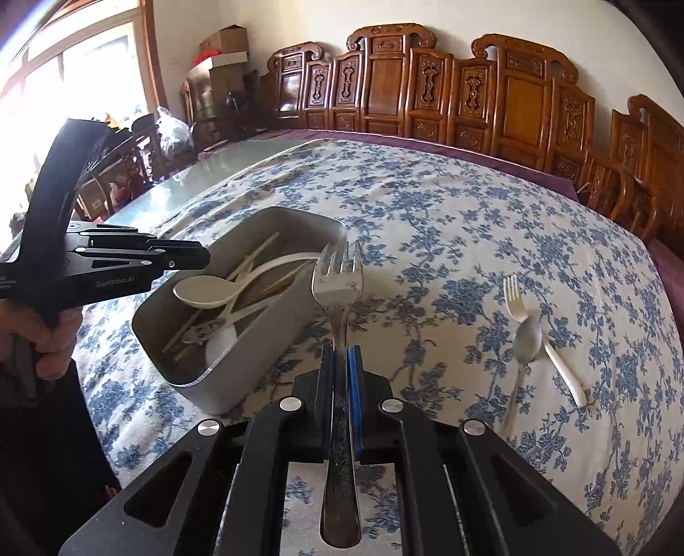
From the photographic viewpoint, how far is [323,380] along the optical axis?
3.71 inches

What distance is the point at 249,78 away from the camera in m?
1.485

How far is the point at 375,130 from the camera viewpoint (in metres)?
1.224

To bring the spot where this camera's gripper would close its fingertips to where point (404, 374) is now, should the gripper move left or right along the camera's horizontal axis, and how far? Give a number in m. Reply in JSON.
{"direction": "right", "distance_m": 0.049}

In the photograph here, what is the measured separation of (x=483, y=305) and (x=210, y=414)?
0.870 feet

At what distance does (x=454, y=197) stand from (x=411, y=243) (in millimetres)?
165

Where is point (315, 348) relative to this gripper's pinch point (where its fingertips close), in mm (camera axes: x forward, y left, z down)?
(88, 22, 14)

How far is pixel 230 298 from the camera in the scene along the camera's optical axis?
232 mm

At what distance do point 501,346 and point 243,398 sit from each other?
222mm

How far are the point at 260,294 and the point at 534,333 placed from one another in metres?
0.270

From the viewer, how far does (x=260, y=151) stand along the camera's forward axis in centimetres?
72.1

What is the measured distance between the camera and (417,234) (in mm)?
322

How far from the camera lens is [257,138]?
55.49 inches

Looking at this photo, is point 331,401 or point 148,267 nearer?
point 331,401

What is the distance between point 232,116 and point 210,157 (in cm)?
105.2

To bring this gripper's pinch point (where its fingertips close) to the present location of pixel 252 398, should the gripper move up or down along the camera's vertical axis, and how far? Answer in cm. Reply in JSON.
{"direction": "down", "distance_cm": 5.0}

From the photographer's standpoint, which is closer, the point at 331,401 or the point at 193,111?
the point at 331,401

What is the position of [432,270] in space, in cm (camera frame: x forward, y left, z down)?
(27.2, -9.9, -1.9)

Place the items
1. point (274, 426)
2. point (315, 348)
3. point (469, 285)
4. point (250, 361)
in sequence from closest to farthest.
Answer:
point (274, 426) → point (250, 361) → point (315, 348) → point (469, 285)

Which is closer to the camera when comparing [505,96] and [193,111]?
[505,96]

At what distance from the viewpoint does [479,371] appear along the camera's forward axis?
0.185 meters

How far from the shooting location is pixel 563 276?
9.68 inches

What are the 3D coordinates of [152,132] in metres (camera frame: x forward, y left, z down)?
(0.925, 0.975, -0.810)

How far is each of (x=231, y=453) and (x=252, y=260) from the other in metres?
0.254

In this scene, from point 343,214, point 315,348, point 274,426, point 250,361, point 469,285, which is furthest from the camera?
point 343,214

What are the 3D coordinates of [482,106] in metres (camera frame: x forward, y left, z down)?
(0.847, -0.642, -0.820)

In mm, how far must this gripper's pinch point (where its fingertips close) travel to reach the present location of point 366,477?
89
